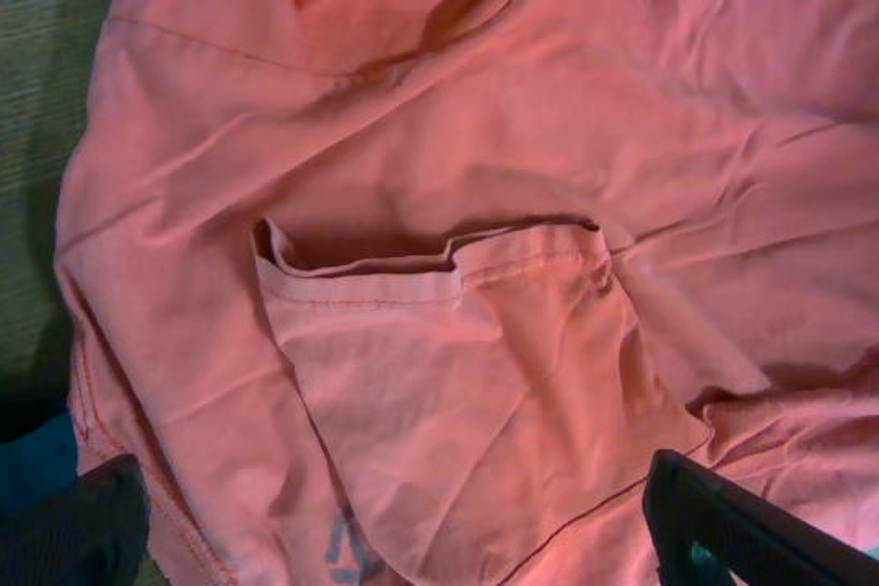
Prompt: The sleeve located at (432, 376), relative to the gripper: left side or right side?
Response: right

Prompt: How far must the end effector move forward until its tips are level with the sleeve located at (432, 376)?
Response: 127 mm

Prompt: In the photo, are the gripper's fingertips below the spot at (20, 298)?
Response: yes

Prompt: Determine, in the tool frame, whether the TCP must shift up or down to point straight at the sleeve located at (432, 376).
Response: down

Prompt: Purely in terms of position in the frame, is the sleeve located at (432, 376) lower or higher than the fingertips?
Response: higher

